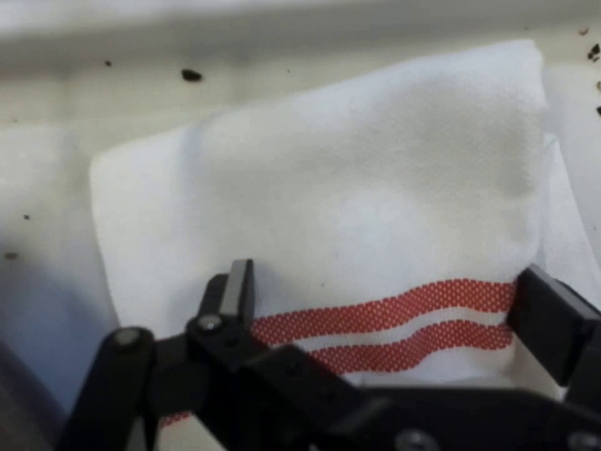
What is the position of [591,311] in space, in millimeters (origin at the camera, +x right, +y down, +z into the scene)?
(81, 24, 129)

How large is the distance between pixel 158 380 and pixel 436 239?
0.323ft

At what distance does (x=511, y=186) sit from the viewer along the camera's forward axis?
0.15m

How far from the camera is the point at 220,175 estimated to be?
157 mm

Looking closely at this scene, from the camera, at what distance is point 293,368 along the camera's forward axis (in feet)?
0.30

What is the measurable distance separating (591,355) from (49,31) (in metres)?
0.17

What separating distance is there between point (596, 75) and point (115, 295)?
18.1 centimetres

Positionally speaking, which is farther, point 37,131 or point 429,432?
point 37,131

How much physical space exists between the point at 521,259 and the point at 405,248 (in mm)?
37

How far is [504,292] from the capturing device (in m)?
0.15

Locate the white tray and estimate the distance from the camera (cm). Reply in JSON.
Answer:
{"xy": [32, 150], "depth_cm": 16.4}

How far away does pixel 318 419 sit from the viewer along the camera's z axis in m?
0.08

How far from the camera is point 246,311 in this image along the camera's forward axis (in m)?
0.13

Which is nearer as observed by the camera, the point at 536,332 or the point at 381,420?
the point at 381,420

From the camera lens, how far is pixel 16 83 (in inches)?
6.27

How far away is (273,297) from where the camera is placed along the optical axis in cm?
16.1

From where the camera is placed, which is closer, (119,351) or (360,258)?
(119,351)

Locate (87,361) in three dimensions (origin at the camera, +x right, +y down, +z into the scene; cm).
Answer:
(-8.0, 5.2, 17.2)
